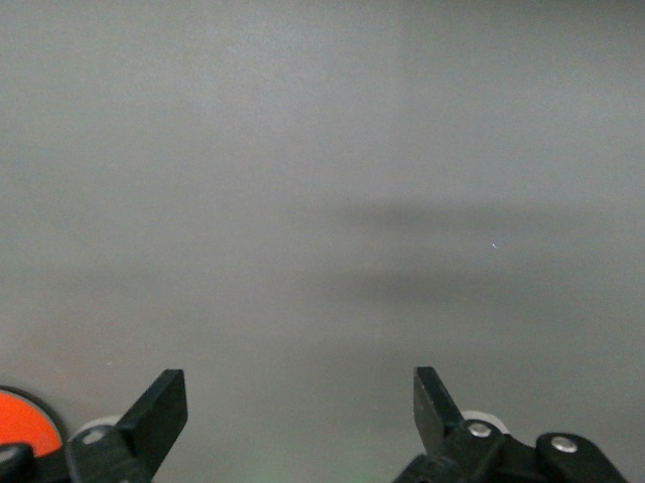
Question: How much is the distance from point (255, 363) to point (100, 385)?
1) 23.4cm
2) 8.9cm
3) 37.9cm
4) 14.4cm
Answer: 1)

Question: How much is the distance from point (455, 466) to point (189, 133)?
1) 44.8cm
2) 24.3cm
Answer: 1)

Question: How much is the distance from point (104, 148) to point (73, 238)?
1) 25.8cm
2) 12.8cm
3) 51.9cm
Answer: 2)

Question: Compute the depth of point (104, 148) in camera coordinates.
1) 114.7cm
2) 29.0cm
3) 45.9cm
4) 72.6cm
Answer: 3)

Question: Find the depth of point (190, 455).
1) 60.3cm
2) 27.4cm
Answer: 1)

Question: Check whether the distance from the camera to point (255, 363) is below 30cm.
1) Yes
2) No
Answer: 2)

